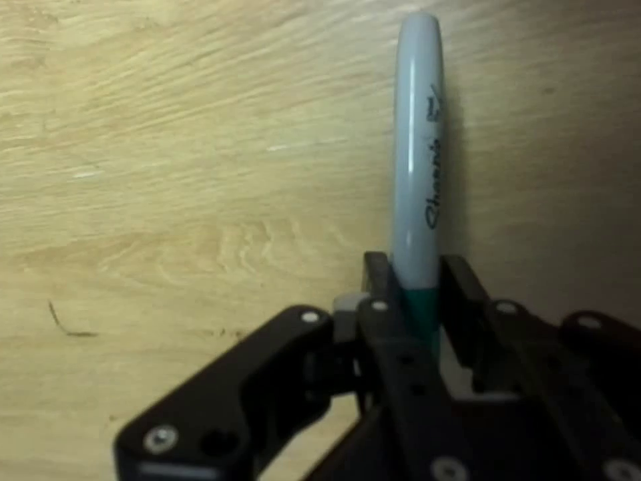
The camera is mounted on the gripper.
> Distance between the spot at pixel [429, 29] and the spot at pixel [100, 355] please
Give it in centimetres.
I'd say 30.0 centimetres.
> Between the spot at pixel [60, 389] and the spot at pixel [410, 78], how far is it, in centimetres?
Around 34.3 centimetres.
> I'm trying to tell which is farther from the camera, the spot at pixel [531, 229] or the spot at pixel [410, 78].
The more distant is the spot at pixel [531, 229].
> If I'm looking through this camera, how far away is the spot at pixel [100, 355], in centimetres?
33.9 centimetres.
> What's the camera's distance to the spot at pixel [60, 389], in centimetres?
36.2 centimetres, roughly.
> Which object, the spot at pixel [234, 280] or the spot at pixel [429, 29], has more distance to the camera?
Looks like the spot at pixel [234, 280].
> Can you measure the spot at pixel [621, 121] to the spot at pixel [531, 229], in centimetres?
The distance is about 6.0 centimetres.
